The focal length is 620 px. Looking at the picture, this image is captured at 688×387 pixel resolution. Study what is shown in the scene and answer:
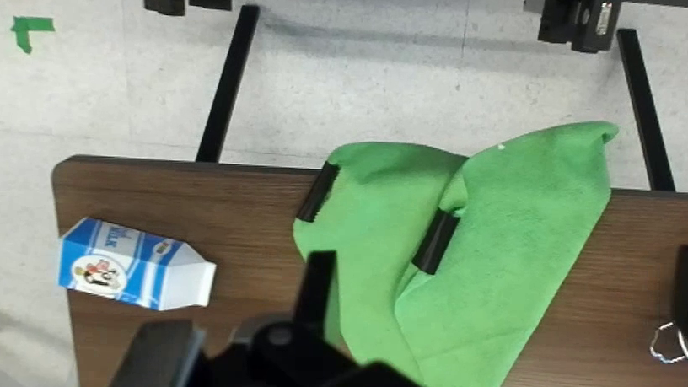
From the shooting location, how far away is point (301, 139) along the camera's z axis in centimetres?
122.2

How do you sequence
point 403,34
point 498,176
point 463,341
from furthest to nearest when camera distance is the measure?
point 403,34
point 463,341
point 498,176

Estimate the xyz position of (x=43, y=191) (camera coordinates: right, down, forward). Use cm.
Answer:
(-61.7, -0.3, 134.8)

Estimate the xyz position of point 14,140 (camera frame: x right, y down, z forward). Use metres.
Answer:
(-0.655, -0.106, 1.313)

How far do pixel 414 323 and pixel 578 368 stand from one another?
0.145 metres

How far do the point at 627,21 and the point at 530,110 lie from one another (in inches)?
8.94

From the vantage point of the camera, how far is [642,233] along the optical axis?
17.68 inches

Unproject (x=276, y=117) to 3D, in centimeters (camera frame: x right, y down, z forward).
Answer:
(-12.9, -14.6, 121.4)

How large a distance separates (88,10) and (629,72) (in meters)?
0.977

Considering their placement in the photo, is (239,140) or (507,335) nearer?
(507,335)

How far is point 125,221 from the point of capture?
49.6 centimetres

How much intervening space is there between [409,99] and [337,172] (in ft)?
2.389

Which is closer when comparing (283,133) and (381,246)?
(381,246)

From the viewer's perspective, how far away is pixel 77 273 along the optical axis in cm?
47.8

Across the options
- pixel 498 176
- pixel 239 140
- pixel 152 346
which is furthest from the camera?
pixel 239 140

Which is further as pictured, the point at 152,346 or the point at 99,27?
the point at 99,27

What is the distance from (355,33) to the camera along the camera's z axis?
1.137m

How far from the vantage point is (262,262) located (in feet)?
1.610

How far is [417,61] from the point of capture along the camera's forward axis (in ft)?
3.739

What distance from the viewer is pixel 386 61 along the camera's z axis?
1147 millimetres

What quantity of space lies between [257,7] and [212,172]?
0.745m

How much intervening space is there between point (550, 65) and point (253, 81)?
21.92 inches

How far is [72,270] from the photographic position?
1.566 feet
